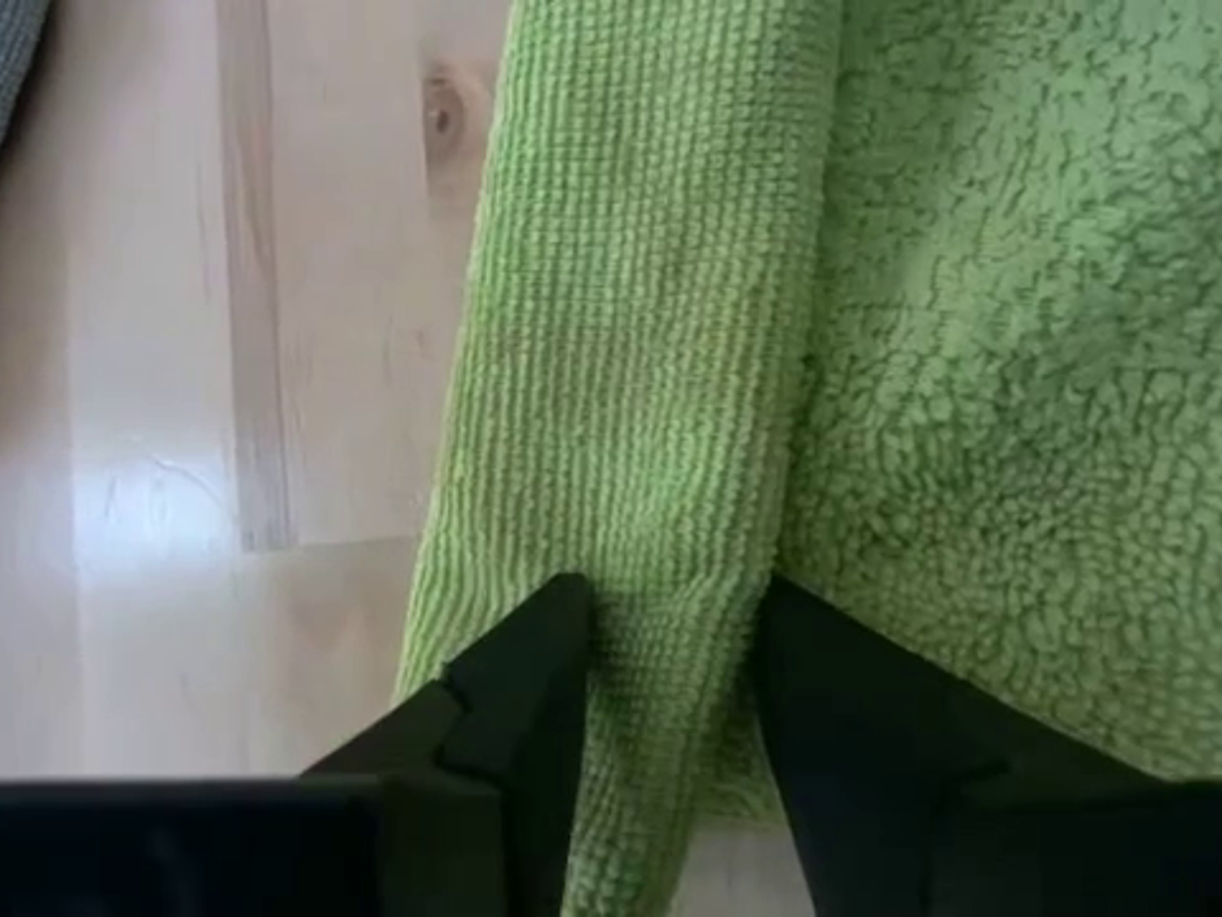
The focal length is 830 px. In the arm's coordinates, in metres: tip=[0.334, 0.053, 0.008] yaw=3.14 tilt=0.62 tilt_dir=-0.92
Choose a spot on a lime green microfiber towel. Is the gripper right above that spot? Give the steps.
Lime green microfiber towel: at (930, 342)
Spot straight below the gripper: (671, 610)
Offset right in the image ~ 0.034 m
Offset up in the image ~ 0.031 m
Image right, in the arm's axes = (cos(yaw), sin(yaw)) = (cos(3.14), sin(3.14)) = (-1.000, 0.002)
Image up, in the arm's axes = (-sin(yaw), cos(yaw)) = (-0.002, -1.000)
Move = offset right * image right + offset up * image up = 0.034 * (-1.000, 0.002) + 0.031 * (-0.002, -1.000) = (-0.034, -0.031) m
New position = tip + move = (0.334, 0.053) + (-0.034, -0.031) = (0.300, 0.022) m
Distance to move = sqrt((-0.034)**2 + (-0.031)**2) = 0.046 m
Lined up (within 0.02 m)? 0.046 >= 0.02, so no
